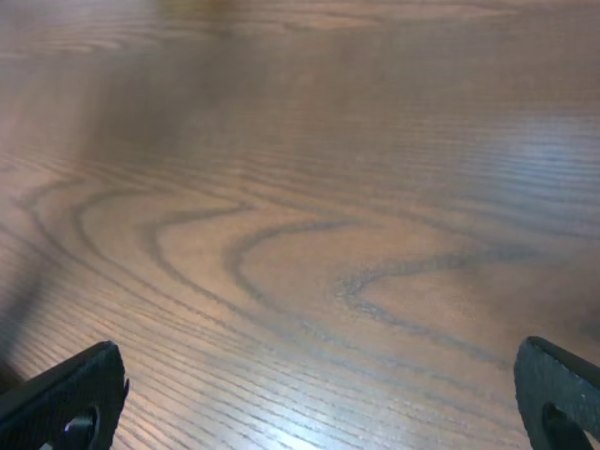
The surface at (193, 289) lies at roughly 312 mm from the camera.
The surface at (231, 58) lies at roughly 400 mm from the camera.
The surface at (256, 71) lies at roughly 377 mm from the camera.
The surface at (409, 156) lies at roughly 276 mm from the camera.
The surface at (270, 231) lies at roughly 301 mm from the camera.
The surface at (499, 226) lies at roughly 233 mm from the camera.
